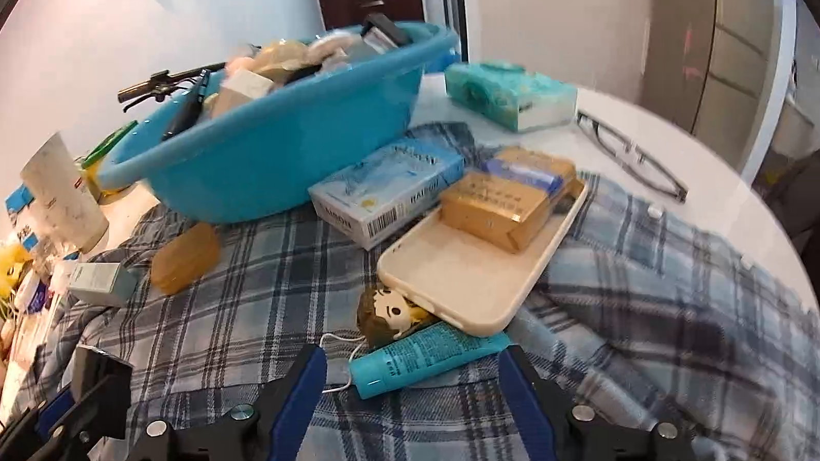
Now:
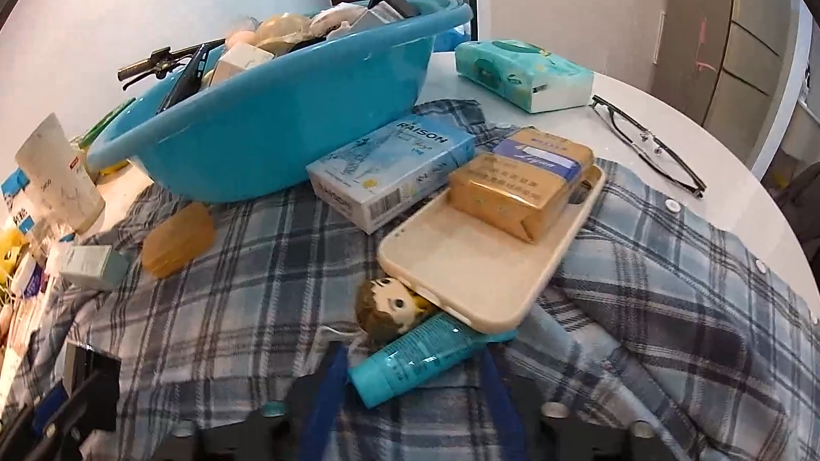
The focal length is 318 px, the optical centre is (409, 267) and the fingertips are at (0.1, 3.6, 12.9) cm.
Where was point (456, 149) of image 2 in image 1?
[447, 170]
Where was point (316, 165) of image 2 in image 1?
[317, 187]
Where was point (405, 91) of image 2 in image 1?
[398, 115]
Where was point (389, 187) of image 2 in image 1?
[386, 206]
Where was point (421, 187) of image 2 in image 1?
[415, 206]
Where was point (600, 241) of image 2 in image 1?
[583, 248]
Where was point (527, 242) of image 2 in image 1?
[513, 253]
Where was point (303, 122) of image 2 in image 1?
[304, 148]
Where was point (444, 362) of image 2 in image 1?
[439, 363]
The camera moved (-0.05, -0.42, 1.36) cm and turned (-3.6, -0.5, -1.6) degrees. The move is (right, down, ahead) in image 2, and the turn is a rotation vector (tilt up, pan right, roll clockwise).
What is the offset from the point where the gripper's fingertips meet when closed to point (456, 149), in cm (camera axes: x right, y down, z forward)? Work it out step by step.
Same point in image 1: (447, 170)
Lens distortion: small
Corrected for the turn = (447, 170) rotated by (3.6, 0.5, 1.6) degrees = (454, 149)
Disparity in x = 454 - 456 = -2 px, too small to triangulate
Depth ~ 17.4 cm
Right of the camera ~ 2.8 cm
Down from the camera ~ -6.8 cm
Offset = (right, down, depth) - fingertips = (2.8, -6.8, 17.4) - (0.1, 3.6, 12.9) = (2.7, -10.4, 4.5) cm
Between the fingers? no
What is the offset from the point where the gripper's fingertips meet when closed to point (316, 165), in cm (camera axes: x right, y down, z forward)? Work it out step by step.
Same point in image 1: (317, 187)
Lens distortion: small
Corrected for the turn = (317, 187) rotated by (3.6, 0.5, 1.6) degrees = (321, 163)
Disparity in x = 321 - 316 = 5 px, too small to triangulate
Depth ~ 17.2 cm
Right of the camera ~ -5.3 cm
Down from the camera ~ -5.9 cm
Offset = (right, down, depth) - fingertips = (-5.3, -5.9, 17.2) - (0.1, 3.6, 12.9) = (-5.4, -9.5, 4.3) cm
Between the fingers? no
